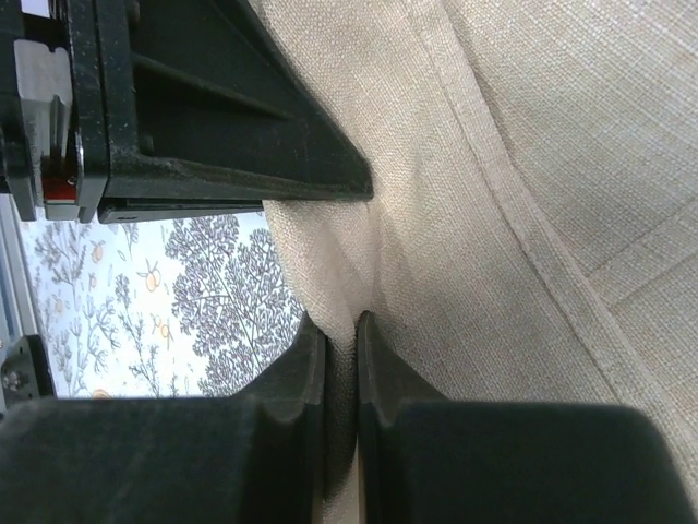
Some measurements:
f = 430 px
Operator: Could you estimate how far pixel (x=561, y=377) is from the camera in metres? Number only.
Robot: 0.117
Operator: How far away from the viewer does pixel (x=544, y=197) sit in metres? Number only.
Robot: 0.119
Operator: Determine whether pixel (x=280, y=281) or pixel (x=372, y=146) is closer to the camera.
Robot: pixel (x=372, y=146)
Operator: Report the depth value at pixel (x=93, y=206). Measure in metres. Number only.
Robot: 0.102
Operator: Estimate the distance that separates pixel (x=280, y=281) and pixel (x=561, y=377). Measure in metres. Number only.
Robot: 0.113
